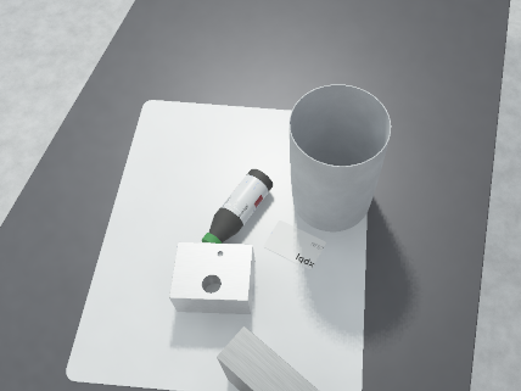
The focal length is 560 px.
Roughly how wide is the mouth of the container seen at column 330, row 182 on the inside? 13.6 centimeters
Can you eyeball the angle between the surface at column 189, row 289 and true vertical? 90 degrees
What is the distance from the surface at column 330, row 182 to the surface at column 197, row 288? 23.9 centimeters
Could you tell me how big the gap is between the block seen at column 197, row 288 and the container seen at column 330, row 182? 10.1 centimeters
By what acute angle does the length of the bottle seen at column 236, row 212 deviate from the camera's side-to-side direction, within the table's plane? 56 degrees
